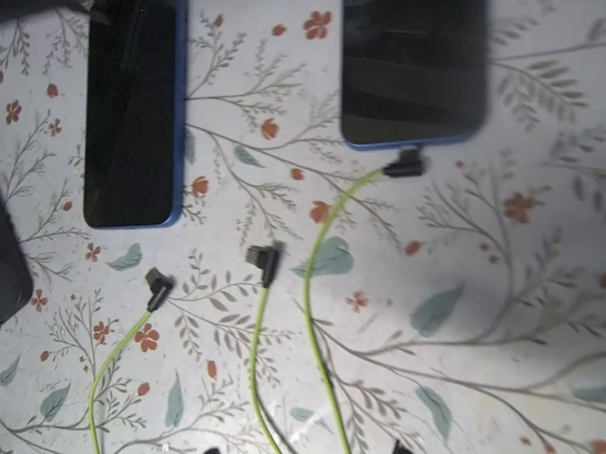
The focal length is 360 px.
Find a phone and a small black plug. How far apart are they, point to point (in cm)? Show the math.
Phone: pixel (414, 18), depth ~ 18.1 cm
Small black plug: pixel (265, 256), depth ~ 19.8 cm
Offset in the image plane ~ 13.6 cm
Depth offset = 19.8 - 18.1 = 1.7 cm
Distance = sqrt(offset in the image plane**2 + depth offset**2) = sqrt(13.6**2 + 1.7**2) = 13.7 cm
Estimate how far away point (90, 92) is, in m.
0.238
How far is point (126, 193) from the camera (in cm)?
22.4
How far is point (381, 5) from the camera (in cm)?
18.6
